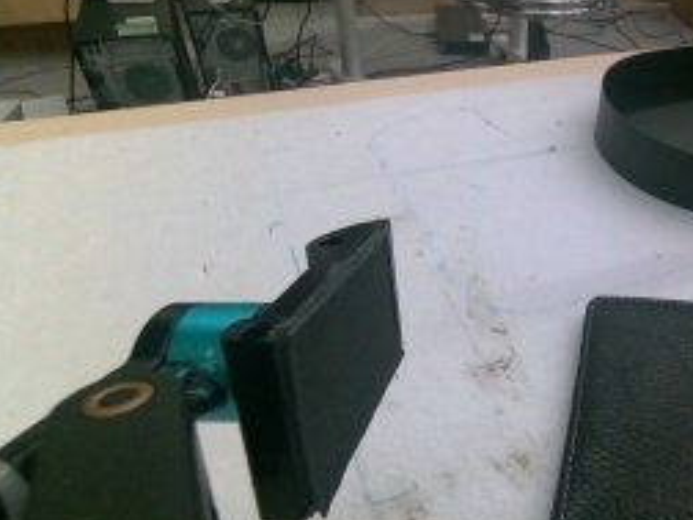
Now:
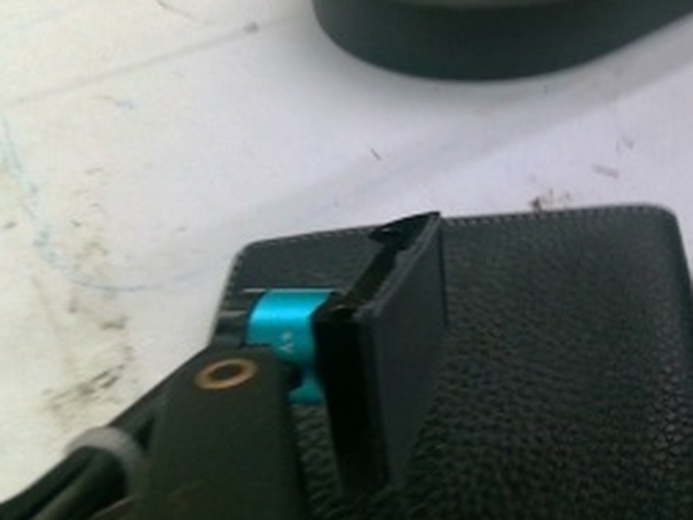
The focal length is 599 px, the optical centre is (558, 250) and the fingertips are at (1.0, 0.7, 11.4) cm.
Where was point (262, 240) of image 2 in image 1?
[607, 295]
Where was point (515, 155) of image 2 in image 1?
out of view
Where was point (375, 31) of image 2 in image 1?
[648, 165]
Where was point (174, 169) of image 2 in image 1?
[518, 237]
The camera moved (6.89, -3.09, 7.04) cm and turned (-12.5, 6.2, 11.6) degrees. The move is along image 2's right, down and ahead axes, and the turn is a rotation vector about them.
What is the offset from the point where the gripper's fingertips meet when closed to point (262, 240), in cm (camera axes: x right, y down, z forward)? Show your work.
In image 1: (607, 295)
Lens distortion: small
Without the rotation = (607, 295) rotated by (12.5, -6.2, -11.6) degrees = (537, 160)
Disparity in x = 537 − 262 = 275 px
Pixels from centre = 537 − 558 = -21 px
Depth = (focal length × move right − pixels from centre × move ahead) / disparity = (599 × 6.89 − (-21) × 7.04) / 275 = (4127.11 − (-147.84)) / 275 = 4274.95 / 275 = 15.5 cm
Right of the camera = (x − centre x) × depth / focal length = (262 − 558) × 15.5 / 599 = -7.7 cm
Down from the camera = (y − centre y) × depth / focal length = (240 − 250) × 15.5 / 599 = -0.3 cm
From the fingertips = (right, down, depth) − fingertips = (-7.7, -0.3, 15.5) − (1.0, 0.7, 11.4) = (-8.7, -1.0, 4.1) cm
Would the fingertips close on that exact spot? no
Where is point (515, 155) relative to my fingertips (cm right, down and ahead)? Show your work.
In image 1: out of view, so can't triangulate
Depth ≈ 19.5 cm
Right of the camera = (x − centre x) × depth / focal length = (515 − 558) × 19.5 / 599 = -1.4 cm
Down from the camera = (y − centre y) × depth / focal length = (155 − 250) × 19.5 / 599 = -3.1 cm
From the fingertips = (right, down, depth) − fingertips = (-1.4, -3.1, 19.5) − (1.0, 0.7, 11.4) = (-2.4, -3.8, 8.1) cm
Would the fingertips close on that exact spot? no
